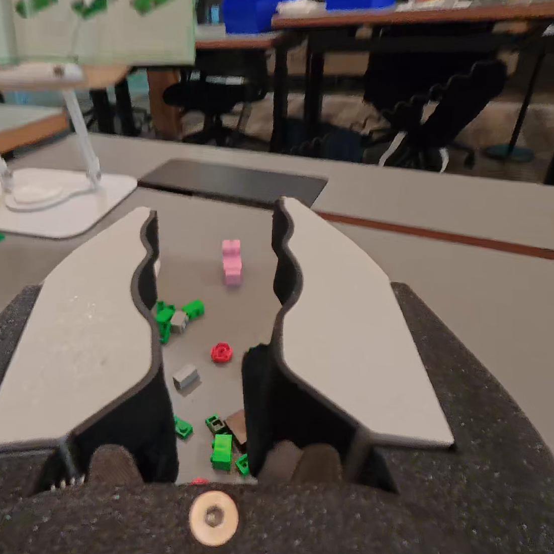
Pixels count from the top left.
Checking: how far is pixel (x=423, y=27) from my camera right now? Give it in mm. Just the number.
1454
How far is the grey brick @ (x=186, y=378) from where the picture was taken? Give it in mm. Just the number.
275
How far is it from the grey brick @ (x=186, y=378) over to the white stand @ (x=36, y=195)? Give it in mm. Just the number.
376
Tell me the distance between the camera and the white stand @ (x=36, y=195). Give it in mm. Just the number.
486
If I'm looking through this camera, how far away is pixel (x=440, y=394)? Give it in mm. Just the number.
76
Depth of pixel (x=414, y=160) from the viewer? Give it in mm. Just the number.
2280
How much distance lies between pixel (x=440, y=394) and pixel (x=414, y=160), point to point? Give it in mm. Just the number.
2409
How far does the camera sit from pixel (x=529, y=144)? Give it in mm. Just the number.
2690
